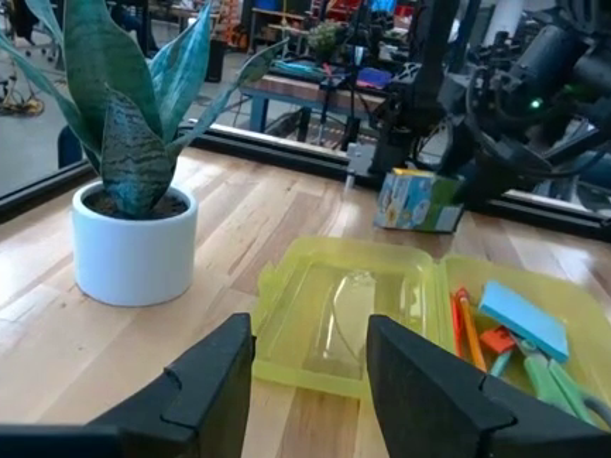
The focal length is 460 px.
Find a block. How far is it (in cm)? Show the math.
Pixel: (421, 198)
Edge pixels: (379, 197), (461, 204)
Apparent size = √((461 - 379)² + (204 - 197)²) = 82 px
Physical size ≈ 10.8 cm
Distance = focal length × physical size / apparent size = 460 × 10.8 / 82 = 60.6 cm
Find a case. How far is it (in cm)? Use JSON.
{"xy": [343, 318], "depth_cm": 39.4}
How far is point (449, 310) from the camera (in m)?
0.405
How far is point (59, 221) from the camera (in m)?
0.468
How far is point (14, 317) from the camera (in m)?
0.328
